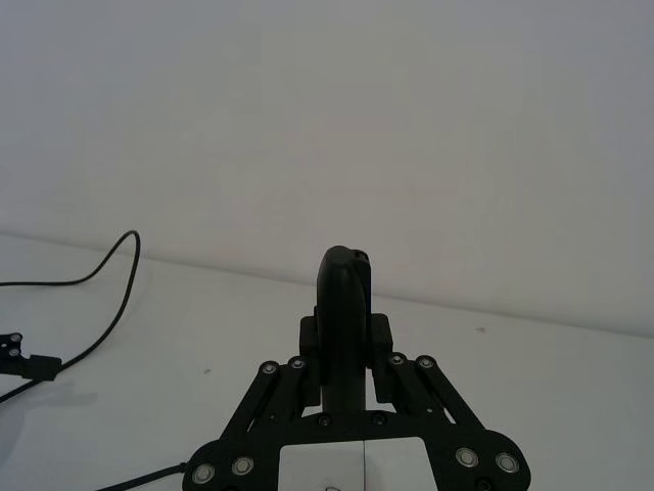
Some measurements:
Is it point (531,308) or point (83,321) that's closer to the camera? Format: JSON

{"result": "point (83,321)"}

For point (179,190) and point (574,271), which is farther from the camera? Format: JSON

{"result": "point (179,190)"}

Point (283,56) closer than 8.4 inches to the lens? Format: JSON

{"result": false}

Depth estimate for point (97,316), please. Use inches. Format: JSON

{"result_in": 15.7}

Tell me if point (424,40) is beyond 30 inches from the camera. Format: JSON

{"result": false}

